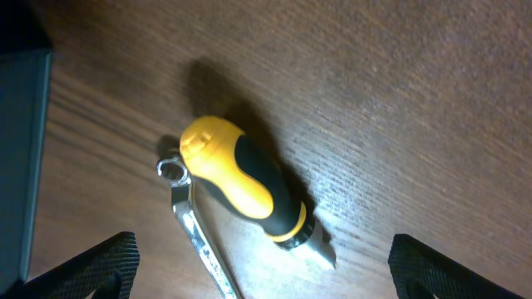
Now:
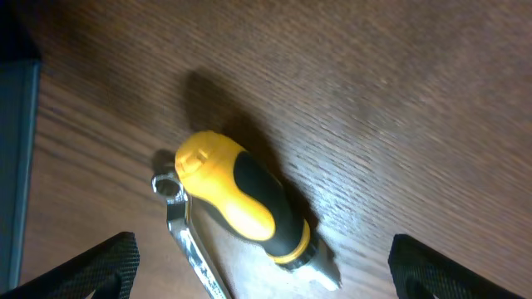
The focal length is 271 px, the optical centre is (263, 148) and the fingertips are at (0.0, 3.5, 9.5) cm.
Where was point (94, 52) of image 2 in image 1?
[103, 42]
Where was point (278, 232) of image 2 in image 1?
[276, 212]
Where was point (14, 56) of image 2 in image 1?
[29, 46]
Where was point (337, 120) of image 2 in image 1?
[331, 106]
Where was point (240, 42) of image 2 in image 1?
[240, 32]
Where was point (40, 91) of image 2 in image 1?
[52, 80]
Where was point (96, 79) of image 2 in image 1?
[104, 68]
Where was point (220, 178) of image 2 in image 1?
[222, 159]
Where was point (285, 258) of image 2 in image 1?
[283, 237]
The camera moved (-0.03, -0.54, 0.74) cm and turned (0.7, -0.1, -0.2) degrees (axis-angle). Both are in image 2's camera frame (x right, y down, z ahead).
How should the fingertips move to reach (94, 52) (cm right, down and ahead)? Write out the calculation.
Match in image 1: (103, 42)
Lens distortion: small
Corrected for the turn = (103, 42) rotated by (-0.7, 0.1, 0.2) degrees = (105, 45)
Parallax in x = 105 − 94 = 11 px
Pixels from centre = 105 − 263 = -158 px
Depth = (focal length × move right − pixels from centre × move ahead) / parallax = (271 × (-0.03) − (-158) × 0.74) / 11 = (-8.13 − (-116.92)) / 11 = 108.79 / 11 = 9.9 cm
Right of the camera = (x − centre x) × depth / focal length = (94 − 263) × 9.9 / 271 = -6.2 cm
Down from the camera = (y − centre y) × depth / focal length = (52 − 148) × 9.9 / 271 = -3.5 cm
Offset = (right, down, depth) − fingertips = (-6.2, -3.5, 9.9) − (0.0, 3.5, 9.5) = (-6.2, -7.0, 0.4) cm
If I closed now, would that point be between the fingertips? no
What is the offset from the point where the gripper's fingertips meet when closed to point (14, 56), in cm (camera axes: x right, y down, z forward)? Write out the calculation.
Match in image 1: (29, 46)
Lens distortion: small
Corrected for the turn = (29, 46) rotated by (-0.7, 0.1, 0.2) degrees = (31, 49)
Parallax in x = 31 − 14 = 17 px
Pixels from centre = 31 − 263 = -232 px
Depth = (focal length × move right − pixels from centre × move ahead) / parallax = (271 × (-0.03) − (-232) × 0.74) / 17 = (-8.13 − (-171.68)) / 17 = 163.55 / 17 = 9.6 cm
Right of the camera = (x − centre x) × depth / focal length = (14 − 263) × 9.6 / 271 = -8.8 cm
Down from the camera = (y − centre y) × depth / focal length = (56 − 148) × 9.6 / 271 = -3.3 cm
Offset = (right, down, depth) − fingertips = (-8.8, -3.3, 9.6) − (0.0, 3.5, 9.5) = (-8.8, -6.8, 0.1) cm
If I closed now, would that point be between the fingertips? no
